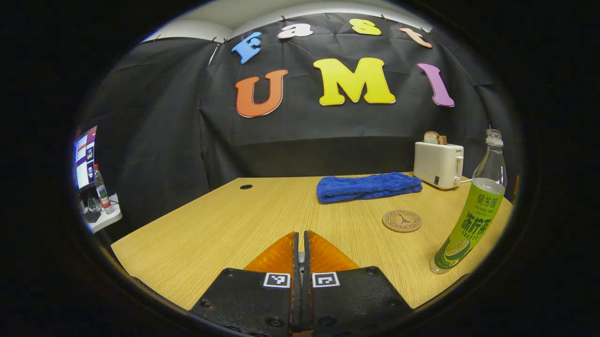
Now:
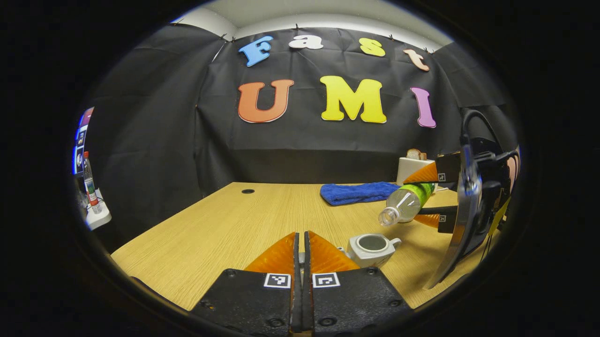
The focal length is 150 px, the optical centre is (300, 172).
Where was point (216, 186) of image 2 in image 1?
[225, 182]
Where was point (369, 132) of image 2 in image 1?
[376, 114]
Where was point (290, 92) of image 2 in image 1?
[285, 81]
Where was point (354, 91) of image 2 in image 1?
[353, 71]
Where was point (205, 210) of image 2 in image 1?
[199, 207]
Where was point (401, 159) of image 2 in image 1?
[417, 144]
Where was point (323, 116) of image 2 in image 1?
[322, 101]
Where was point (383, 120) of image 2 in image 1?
[391, 99]
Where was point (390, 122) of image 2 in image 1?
[399, 102]
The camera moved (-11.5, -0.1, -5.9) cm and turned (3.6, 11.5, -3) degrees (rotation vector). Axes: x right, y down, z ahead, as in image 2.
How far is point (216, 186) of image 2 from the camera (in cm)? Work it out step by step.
In image 1: (225, 182)
Lens distortion: too large to triangulate
Depth ≈ 73.2 cm
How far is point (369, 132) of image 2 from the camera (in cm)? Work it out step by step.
In image 1: (376, 114)
Lens distortion: too large to triangulate
Depth ≈ 62.6 cm
